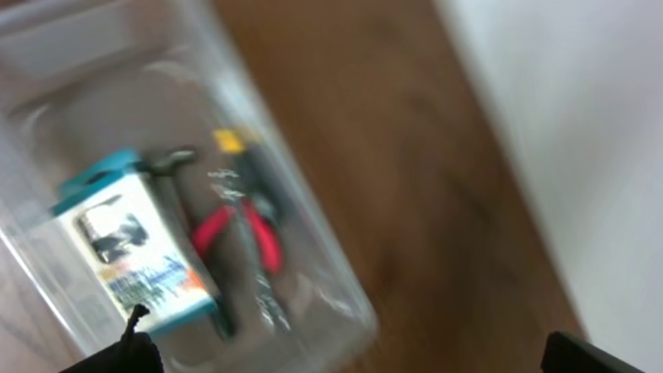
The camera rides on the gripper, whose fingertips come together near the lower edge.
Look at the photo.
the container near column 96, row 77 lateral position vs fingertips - 8.9 in to the left
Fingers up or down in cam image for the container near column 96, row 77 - Up
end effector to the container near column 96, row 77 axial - 11.8 in
